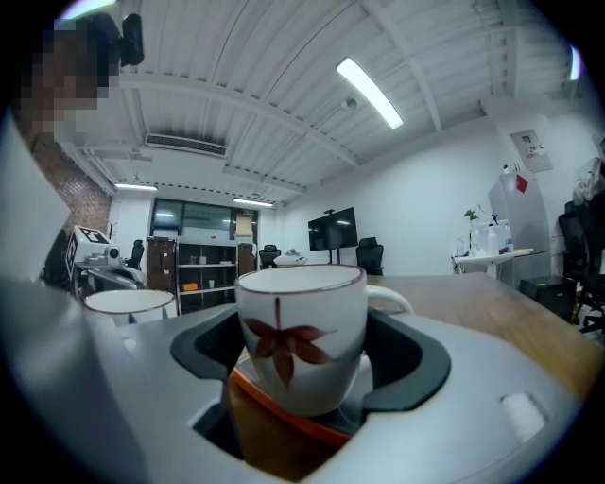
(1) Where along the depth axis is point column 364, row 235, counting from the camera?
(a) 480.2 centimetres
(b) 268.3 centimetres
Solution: (b)
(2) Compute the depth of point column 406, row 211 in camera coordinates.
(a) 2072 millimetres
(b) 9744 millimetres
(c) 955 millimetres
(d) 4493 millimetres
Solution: (a)
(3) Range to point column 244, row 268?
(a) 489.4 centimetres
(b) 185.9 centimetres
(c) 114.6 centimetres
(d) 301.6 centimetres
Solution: (b)
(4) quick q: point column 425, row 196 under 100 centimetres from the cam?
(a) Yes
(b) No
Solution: (b)
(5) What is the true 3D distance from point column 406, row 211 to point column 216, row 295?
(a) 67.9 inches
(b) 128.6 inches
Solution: (b)
